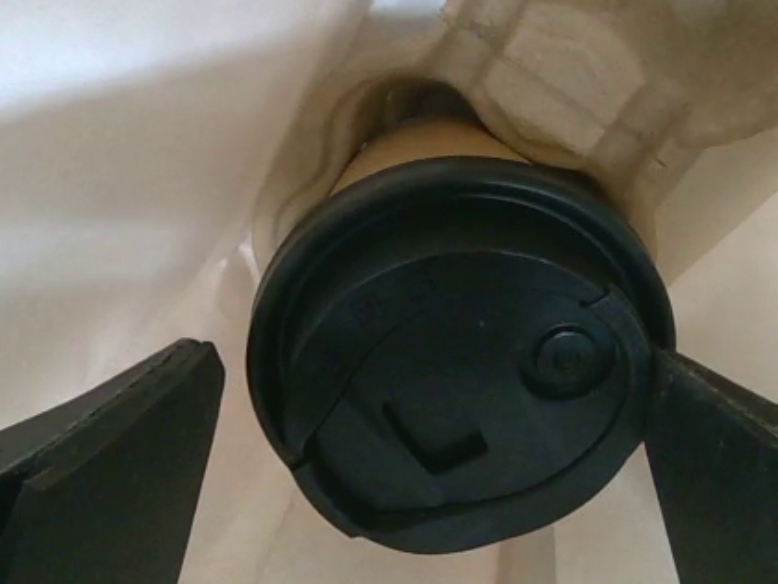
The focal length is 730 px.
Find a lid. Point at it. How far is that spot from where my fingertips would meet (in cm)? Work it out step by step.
Where the fingertips would meet: at (428, 356), depth: about 14.9 cm
Lid: at (462, 317), depth: about 13.3 cm
Forward = object depth - fingertip depth = 13.3 - 14.9 = -1.6 cm
Right of the fingertips: about 0.7 cm
Down from the fingertips: about -0.9 cm
Total distance = sqrt(forward^2 + right^2 + down^2) = sqrt((-1.6)^2 + 0.7^2 + (-0.9)^2) = 2.0 cm
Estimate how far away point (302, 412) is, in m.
0.138
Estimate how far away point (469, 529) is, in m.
0.151
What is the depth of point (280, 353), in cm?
14.2
